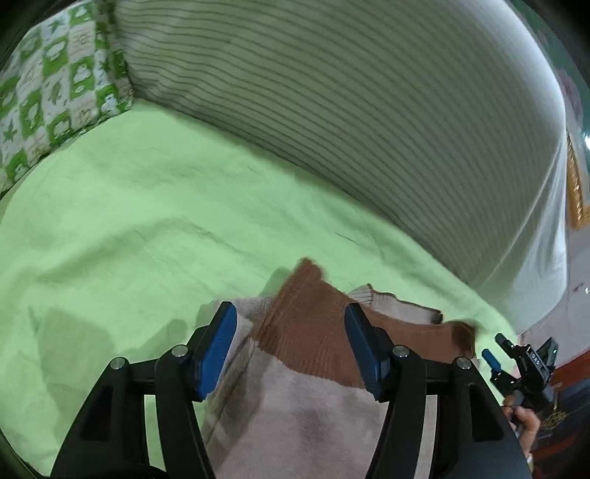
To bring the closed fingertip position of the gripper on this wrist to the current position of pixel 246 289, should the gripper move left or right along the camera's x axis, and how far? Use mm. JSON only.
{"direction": "left", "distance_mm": 42}

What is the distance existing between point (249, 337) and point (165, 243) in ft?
0.387

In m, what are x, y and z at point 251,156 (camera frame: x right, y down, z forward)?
(-0.048, -0.109, 0.255)

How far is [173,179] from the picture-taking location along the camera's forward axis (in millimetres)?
213

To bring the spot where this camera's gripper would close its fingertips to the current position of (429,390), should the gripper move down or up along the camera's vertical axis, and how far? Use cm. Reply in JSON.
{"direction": "down", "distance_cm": 2.1}

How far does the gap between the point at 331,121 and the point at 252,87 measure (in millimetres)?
92

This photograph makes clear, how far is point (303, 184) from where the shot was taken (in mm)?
275

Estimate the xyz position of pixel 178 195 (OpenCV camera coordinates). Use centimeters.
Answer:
(-11.7, -5.4, 21.2)

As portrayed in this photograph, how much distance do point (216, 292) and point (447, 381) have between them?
19.2 centimetres

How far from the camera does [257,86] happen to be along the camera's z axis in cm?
19.2

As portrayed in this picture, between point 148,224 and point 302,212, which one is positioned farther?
point 302,212

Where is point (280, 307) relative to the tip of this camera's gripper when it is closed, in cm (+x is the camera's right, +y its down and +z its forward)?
(-0.9, 1.9, 6.9)

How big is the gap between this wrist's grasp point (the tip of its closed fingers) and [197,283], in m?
0.110

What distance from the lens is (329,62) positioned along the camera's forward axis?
15.0cm

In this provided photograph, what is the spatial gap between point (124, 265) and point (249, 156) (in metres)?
0.184

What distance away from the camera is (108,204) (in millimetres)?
173

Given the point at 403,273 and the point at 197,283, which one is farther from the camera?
the point at 403,273

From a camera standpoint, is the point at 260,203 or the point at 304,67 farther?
the point at 260,203

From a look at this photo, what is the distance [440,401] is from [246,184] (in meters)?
0.255

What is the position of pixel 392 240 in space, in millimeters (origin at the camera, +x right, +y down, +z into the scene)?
(149, -12, 312)

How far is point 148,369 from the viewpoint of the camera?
2.64 inches

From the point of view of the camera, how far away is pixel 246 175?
0.250 m

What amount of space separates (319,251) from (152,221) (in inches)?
7.33

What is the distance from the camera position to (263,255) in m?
0.235

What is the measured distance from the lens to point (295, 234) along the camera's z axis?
0.843 feet
